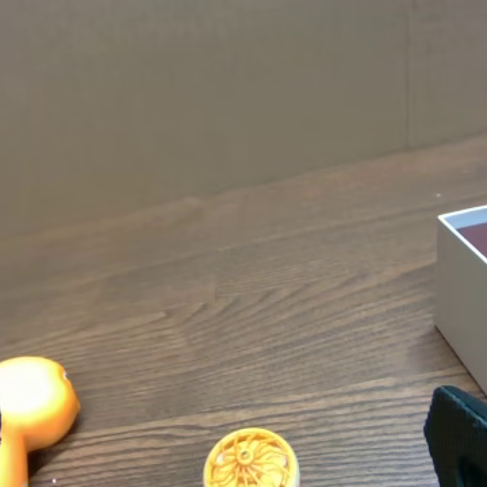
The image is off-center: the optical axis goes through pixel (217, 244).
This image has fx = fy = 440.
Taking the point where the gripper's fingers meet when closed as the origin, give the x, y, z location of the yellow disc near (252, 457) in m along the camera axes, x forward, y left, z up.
(0.142, -0.020, -0.081)
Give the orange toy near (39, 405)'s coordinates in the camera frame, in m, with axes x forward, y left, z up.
(0.279, 0.114, -0.102)
